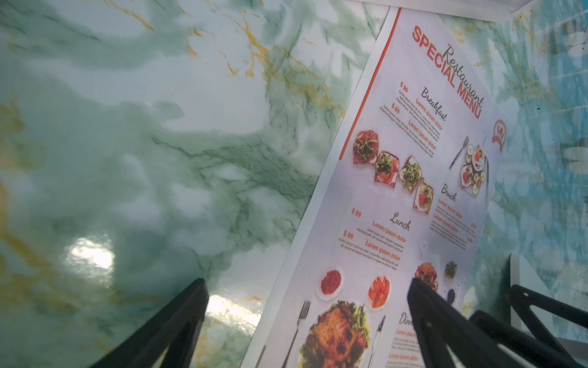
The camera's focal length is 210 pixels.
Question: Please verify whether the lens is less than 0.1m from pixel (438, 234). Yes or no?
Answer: No.

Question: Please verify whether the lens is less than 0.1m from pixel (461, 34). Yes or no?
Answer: No.

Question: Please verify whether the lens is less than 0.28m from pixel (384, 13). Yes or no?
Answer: Yes.

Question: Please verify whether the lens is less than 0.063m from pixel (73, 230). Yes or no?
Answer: No.

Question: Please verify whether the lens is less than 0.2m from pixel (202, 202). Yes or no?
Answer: Yes.

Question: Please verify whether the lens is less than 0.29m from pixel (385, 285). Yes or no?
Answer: Yes.

